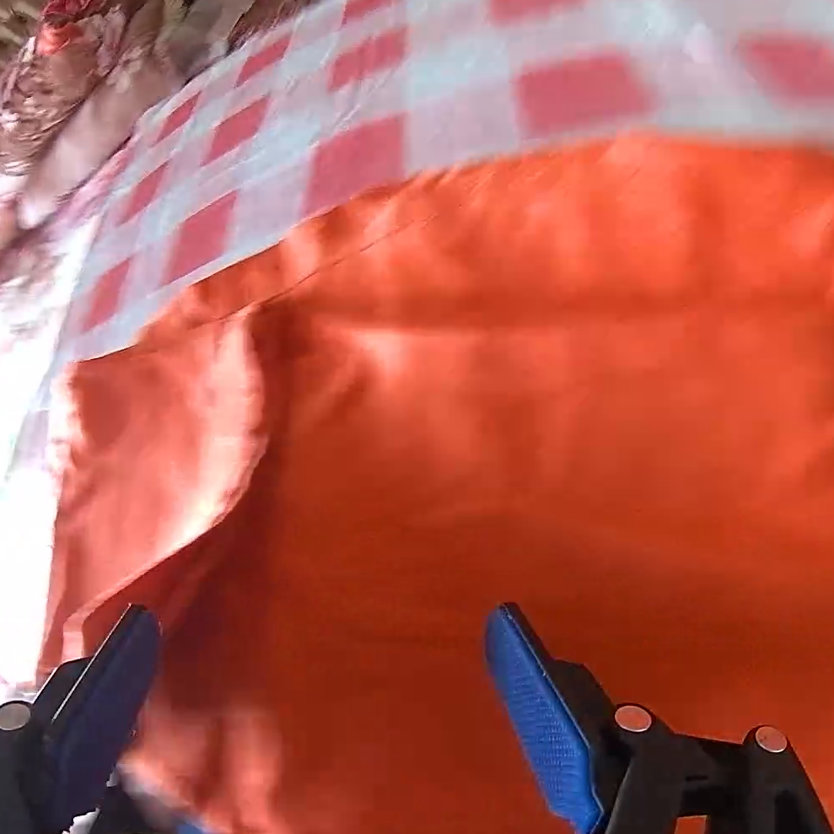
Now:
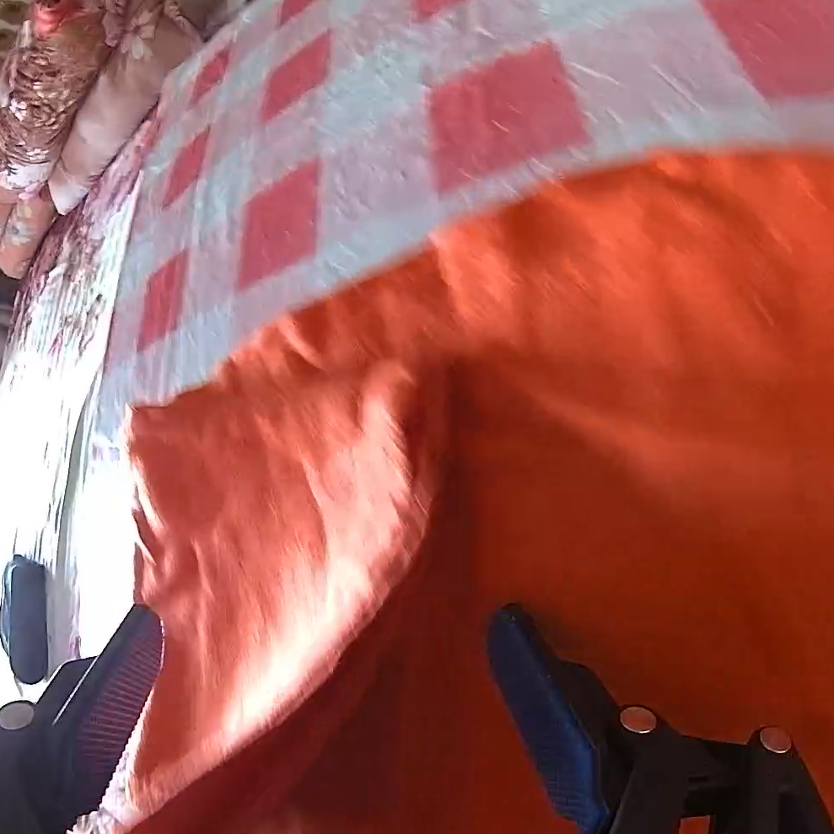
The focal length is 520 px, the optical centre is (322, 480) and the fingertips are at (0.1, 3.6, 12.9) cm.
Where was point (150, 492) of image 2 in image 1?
[76, 417]
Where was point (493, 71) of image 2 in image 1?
[359, 135]
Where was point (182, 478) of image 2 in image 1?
[100, 407]
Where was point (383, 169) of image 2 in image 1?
[274, 201]
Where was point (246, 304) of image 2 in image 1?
[168, 291]
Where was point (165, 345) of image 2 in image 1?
[105, 324]
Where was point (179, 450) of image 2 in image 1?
[103, 383]
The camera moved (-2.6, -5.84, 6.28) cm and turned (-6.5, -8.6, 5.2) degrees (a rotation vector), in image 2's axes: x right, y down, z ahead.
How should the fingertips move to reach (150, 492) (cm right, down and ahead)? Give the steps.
In image 1: (76, 417)
Lens distortion: large, but it mostly cancels out here
Without the rotation = (76, 417) rotated by (6.5, 8.6, -5.2) degrees = (155, 380)
Shift in y = 380 - 492 = -112 px
Pixels from centre = 380 - 480 = -100 px
Depth = (focal length · move down - pixels from centre · move ahead) / shift = (520 · (-5.84) - (-100) · 6.28) / (-112) = (-3036.8 - (-628)) / (-112) = -2408.8 / (-112) = 21.5 cm
Right of the camera ≈ -7.4 cm
Down from the camera ≈ 0.5 cm
From the fingertips = (right, down, depth) - fingertips = (-7.4, 0.5, 21.5) - (0.1, 3.6, 12.9) = (-7.5, -3.1, 8.6) cm
Between the fingers? no
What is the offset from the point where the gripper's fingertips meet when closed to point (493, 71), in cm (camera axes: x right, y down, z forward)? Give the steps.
In image 1: (359, 135)
Lens distortion: too large to triangulate
Depth by eye ≈ 12.8 cm
Right of the camera ≈ 5.8 cm
Down from the camera ≈ -13.9 cm
From the fingertips = (right, down, depth) - fingertips = (5.8, -13.9, 12.8) - (0.1, 3.6, 12.9) = (5.7, -17.5, -0.1) cm
Between the fingers? no
